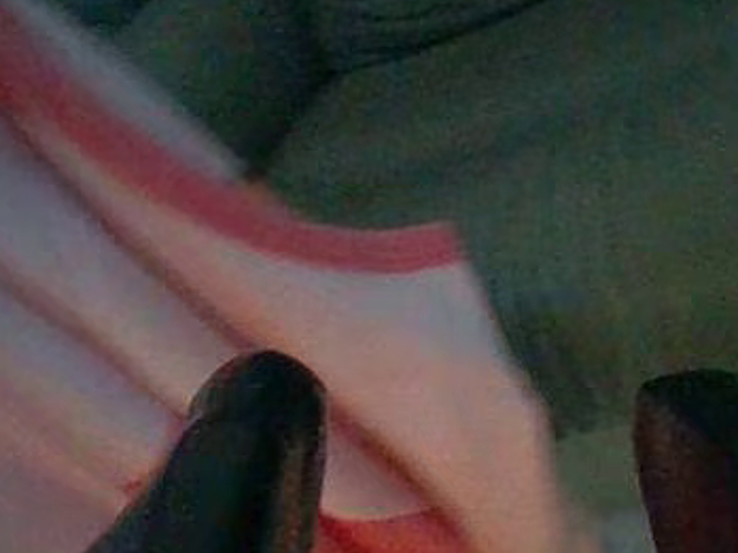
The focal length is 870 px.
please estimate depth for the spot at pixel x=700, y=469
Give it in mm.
approx. 79 millimeters
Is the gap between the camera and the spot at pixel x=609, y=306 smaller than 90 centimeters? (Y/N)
Y
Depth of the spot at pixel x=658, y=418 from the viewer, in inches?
approx. 3.6 inches
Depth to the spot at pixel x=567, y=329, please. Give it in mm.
approx. 597 millimeters
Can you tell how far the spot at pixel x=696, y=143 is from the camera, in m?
approx. 0.581 meters
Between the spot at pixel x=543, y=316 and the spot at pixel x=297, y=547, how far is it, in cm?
approx. 54.1 centimeters
